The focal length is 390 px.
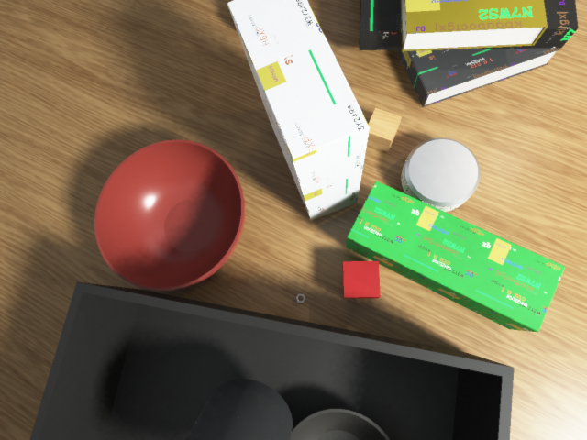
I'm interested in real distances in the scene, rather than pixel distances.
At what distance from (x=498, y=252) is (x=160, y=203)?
1.317 feet

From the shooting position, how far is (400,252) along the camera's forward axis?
15.79 inches

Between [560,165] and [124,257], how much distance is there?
1.752 feet

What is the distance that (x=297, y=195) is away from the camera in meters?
0.50

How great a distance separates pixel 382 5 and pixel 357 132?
0.908 feet

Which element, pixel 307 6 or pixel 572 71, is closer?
pixel 307 6

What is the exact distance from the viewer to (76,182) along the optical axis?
539 mm

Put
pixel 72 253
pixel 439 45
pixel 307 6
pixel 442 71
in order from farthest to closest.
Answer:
pixel 72 253
pixel 442 71
pixel 439 45
pixel 307 6

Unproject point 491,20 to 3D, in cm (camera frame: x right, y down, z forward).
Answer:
(21.3, -21.5, 41.9)

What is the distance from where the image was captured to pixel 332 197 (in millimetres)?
424

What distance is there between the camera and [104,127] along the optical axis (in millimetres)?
554

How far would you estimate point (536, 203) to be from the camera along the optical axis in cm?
46.2

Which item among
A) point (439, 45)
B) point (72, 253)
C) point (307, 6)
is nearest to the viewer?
point (307, 6)

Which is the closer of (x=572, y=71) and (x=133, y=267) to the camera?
(x=133, y=267)

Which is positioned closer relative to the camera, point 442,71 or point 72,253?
point 442,71

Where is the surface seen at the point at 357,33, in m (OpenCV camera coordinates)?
(0.089, -0.261, 0.543)

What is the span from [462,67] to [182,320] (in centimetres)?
46.5

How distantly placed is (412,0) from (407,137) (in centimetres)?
15.5

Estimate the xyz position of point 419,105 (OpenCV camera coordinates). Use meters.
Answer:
(0.165, -0.149, 0.508)

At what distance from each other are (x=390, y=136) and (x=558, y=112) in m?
0.22

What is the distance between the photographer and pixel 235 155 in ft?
1.71

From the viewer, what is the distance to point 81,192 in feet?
1.75

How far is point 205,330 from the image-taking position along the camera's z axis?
1.539ft
